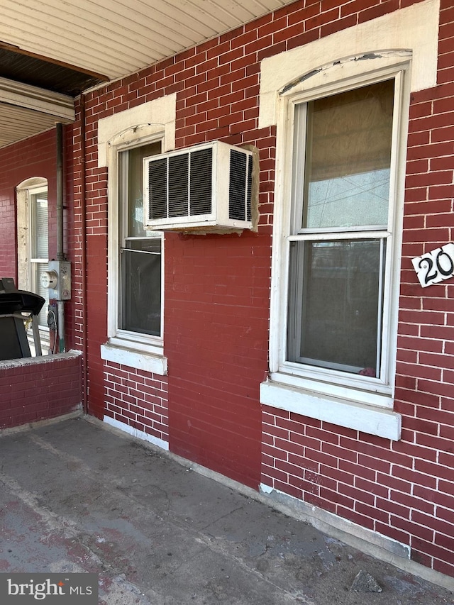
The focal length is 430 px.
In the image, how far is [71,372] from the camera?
16.6ft

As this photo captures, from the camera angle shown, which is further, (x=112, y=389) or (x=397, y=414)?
(x=112, y=389)

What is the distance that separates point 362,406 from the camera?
8.99 ft

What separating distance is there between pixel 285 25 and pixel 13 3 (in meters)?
1.97

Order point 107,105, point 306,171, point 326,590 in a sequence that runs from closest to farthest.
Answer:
point 326,590 → point 306,171 → point 107,105

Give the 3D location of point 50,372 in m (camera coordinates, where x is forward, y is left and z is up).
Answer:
(4.87, 1.98, -0.79)

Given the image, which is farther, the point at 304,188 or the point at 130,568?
the point at 304,188

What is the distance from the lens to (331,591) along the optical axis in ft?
7.90

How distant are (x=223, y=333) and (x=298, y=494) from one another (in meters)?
1.33

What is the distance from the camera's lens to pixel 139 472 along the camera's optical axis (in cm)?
376

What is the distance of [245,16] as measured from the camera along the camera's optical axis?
3225mm

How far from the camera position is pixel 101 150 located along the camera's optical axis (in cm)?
471

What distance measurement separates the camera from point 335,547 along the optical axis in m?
2.78

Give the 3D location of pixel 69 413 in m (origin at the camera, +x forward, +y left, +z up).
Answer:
(5.05, 1.84, -1.29)

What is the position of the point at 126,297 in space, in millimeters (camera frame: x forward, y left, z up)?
(4762, 1100, 54)

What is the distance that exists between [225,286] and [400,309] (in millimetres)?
1419

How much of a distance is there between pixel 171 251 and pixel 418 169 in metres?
2.22

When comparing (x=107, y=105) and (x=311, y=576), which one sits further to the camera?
(x=107, y=105)

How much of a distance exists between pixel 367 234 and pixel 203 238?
1425 mm

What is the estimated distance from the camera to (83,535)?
2.86 m

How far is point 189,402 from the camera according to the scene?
389 cm

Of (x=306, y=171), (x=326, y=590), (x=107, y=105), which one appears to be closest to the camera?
(x=326, y=590)

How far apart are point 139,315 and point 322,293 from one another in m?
2.22
